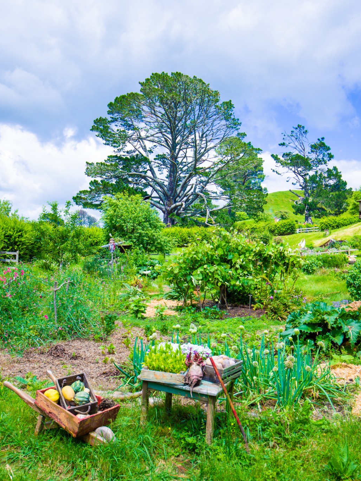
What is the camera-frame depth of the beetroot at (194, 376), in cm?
270.1
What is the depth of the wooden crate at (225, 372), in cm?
278.5
